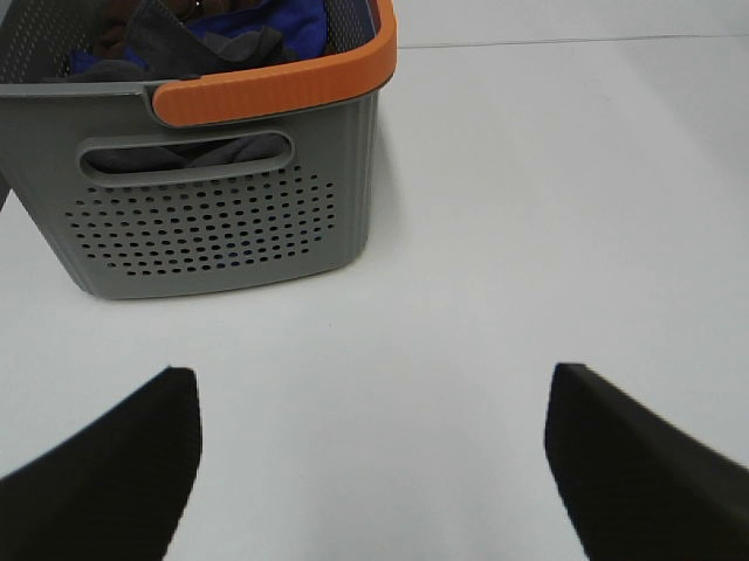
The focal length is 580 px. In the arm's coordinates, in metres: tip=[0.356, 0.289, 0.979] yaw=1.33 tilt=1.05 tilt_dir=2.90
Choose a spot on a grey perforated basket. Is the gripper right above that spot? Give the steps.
Grey perforated basket: pixel (212, 222)
Spot straight below the gripper: below the picture
Gap right in the picture ≈ -0.101 m
Gap up in the picture ≈ 0.207 m
Picture right, in the arm's axes = (cos(yaw), sin(yaw)) = (cos(1.33), sin(1.33)) = (0.238, 0.971)
Picture up, in the arm's axes = (-sin(yaw), cos(yaw)) = (-0.971, 0.238)
Move = gap right * picture right + gap up * picture up = -0.101 * (0.238, 0.971) + 0.207 * (-0.971, 0.238) = (-0.225, -0.049) m
New position = tip + move = (0.356, 0.289) + (-0.225, -0.049) = (0.131, 0.240) m
Distance to move = sqrt((-0.225)^2 + (-0.049)^2) = 0.230 m
Lined up (within 0.02 m)? 0.230 >= 0.02, so no
